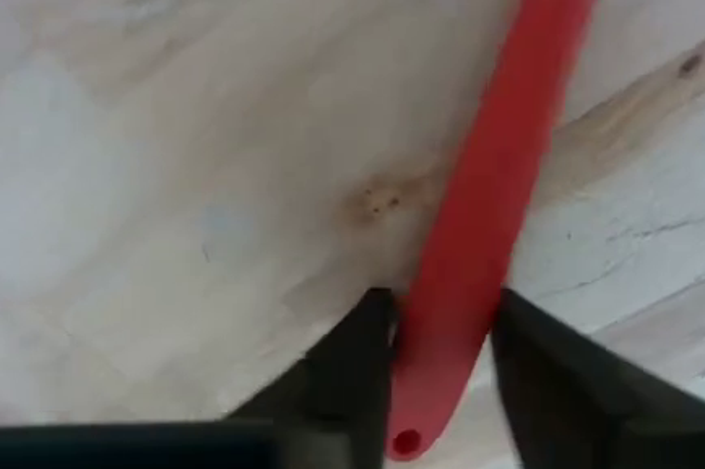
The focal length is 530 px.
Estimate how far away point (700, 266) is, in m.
0.087
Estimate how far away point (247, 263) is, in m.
0.094
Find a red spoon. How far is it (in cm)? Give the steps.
Location: (489, 197)
Opposite edges: (452, 170), (531, 197)
Apparent size = √((531 - 452)² + (197 - 170)²) = 83 px
Physical size ≈ 1.2 cm
Depth = focal length × physical size / apparent size = 530 × 1.2 / 83 = 7.7 cm
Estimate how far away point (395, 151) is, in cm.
7.6
